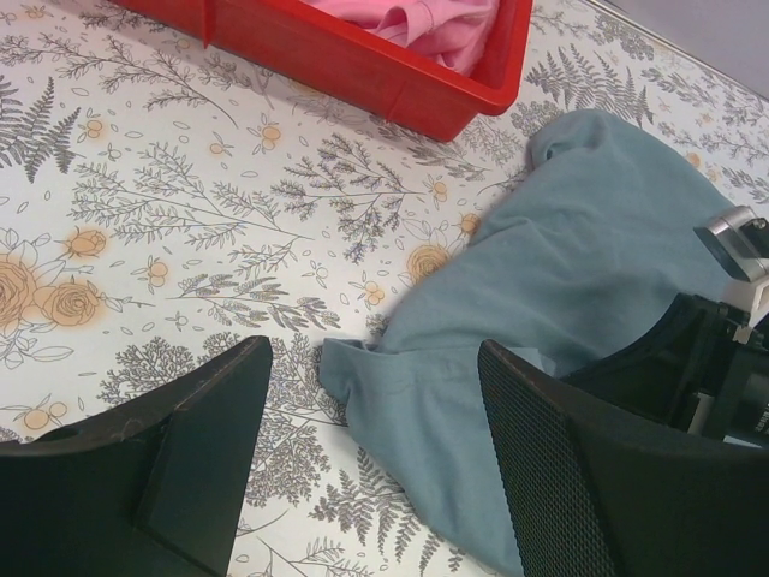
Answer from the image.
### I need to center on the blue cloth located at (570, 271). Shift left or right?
right

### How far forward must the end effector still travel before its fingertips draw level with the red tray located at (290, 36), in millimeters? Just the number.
261

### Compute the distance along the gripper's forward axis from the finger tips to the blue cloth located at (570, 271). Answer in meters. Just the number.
0.178

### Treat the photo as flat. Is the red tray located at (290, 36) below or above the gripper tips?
above

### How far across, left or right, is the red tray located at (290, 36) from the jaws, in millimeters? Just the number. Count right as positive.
-59

